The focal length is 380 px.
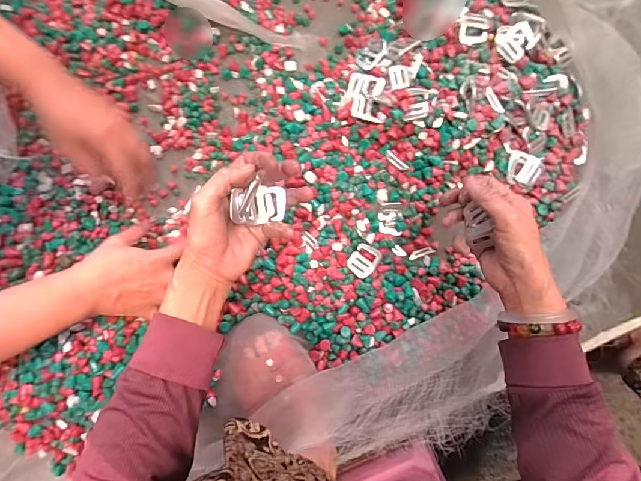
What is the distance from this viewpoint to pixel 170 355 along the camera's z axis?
0.322 m

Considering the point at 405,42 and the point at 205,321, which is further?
the point at 405,42

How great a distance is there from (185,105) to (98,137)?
15.6 cm

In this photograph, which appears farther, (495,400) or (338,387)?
(338,387)

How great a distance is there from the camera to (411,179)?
20.17 inches

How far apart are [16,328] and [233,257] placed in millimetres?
209

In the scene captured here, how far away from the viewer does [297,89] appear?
1.709 ft

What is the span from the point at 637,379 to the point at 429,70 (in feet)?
1.561

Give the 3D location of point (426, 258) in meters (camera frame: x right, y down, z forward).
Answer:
(0.144, 0.024, 0.516)

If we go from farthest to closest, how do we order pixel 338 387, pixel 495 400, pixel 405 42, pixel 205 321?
pixel 405 42, pixel 338 387, pixel 495 400, pixel 205 321

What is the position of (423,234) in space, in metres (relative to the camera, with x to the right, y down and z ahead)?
(0.139, -0.008, 0.515)

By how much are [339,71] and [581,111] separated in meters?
0.329

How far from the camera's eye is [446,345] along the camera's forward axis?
49.7cm

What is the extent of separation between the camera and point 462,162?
1.621 ft

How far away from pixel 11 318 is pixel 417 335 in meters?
0.438

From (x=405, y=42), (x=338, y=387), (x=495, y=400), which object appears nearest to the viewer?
(x=495, y=400)

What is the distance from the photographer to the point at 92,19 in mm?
529

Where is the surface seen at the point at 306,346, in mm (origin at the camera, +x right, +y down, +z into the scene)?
(-19, 138, 500)

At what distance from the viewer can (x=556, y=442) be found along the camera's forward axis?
12.25 inches

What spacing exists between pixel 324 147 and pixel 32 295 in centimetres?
36.0

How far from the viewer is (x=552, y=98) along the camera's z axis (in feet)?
1.616

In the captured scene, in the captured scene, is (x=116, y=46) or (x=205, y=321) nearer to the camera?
(x=205, y=321)

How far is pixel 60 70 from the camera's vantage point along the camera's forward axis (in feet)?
1.308
